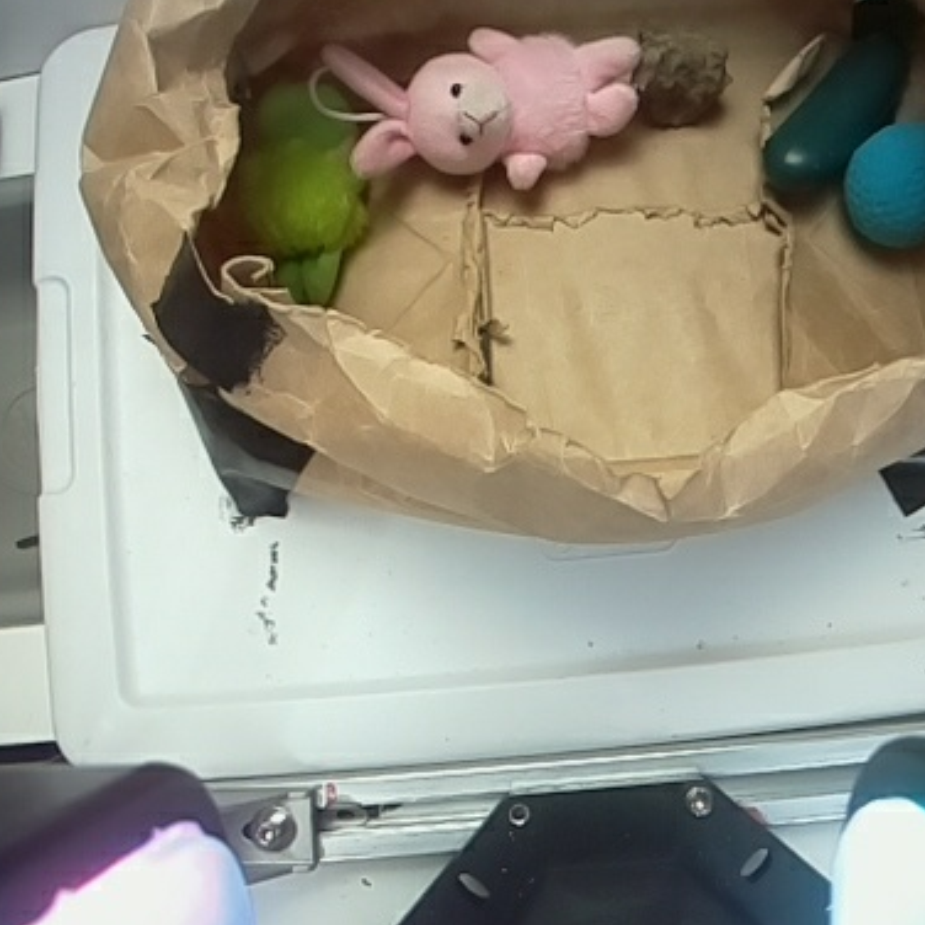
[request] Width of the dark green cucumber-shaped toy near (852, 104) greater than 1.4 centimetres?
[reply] Yep.
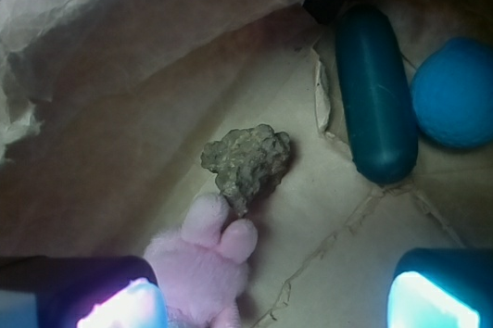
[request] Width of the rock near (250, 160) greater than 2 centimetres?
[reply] Yep.
